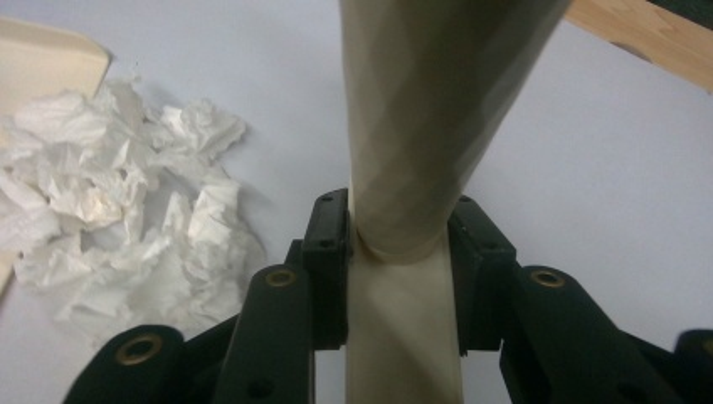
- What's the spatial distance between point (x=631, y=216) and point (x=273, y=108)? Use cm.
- It's about 20.6 centimeters.
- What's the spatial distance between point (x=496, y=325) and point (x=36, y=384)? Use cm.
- It's about 18.0 centimeters.
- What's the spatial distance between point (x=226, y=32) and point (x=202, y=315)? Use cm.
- It's about 17.5 centimeters.
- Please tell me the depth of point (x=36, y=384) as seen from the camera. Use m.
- The depth is 0.147 meters.
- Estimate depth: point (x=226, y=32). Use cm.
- Roughly 23.2 centimeters from the viewpoint.
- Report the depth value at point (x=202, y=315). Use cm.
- Roughly 15.5 centimeters.
